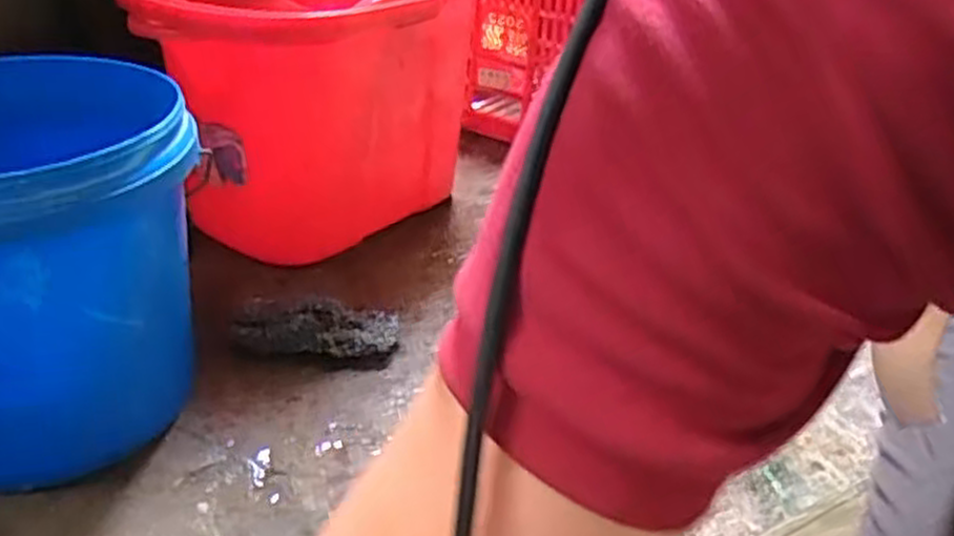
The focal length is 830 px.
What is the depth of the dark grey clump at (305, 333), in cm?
79.7
